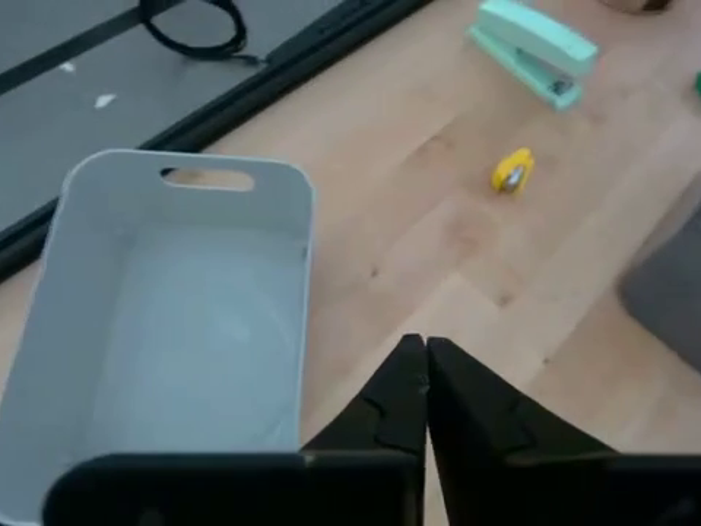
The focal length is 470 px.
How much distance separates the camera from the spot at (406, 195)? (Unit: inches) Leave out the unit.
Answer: 14.9
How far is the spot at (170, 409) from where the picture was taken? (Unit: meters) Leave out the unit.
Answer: 0.302
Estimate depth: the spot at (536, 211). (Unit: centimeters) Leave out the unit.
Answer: 38.2
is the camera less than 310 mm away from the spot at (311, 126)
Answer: no
